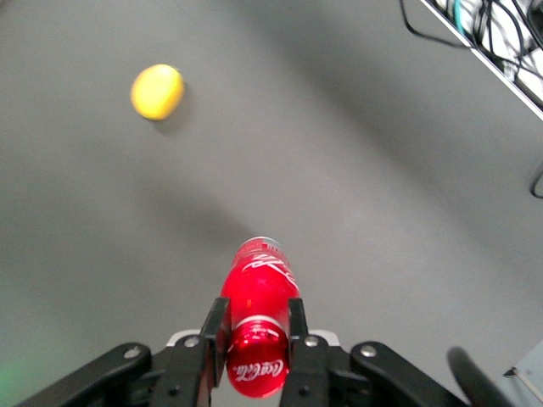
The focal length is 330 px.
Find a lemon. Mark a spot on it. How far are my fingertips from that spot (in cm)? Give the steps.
Where the fingertips would meet: pixel (254, 316), depth ≈ 15.5 cm
Lemon: pixel (159, 86), depth ≈ 46.4 cm
Forward = object depth - fingertip depth = 46.4 - 15.5 = 30.9 cm
Right of the fingertips ≈ -15.6 cm
Down from the fingertips ≈ -22.1 cm
Distance = √(forward² + right² + down²) = √(30.9² + (-15.6)² + (-22.1)²) = 41.1 cm
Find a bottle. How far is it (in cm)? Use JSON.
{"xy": [259, 286], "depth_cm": 16.9}
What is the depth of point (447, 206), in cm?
50.8
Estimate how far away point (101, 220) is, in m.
0.528
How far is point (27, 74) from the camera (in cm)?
51.8
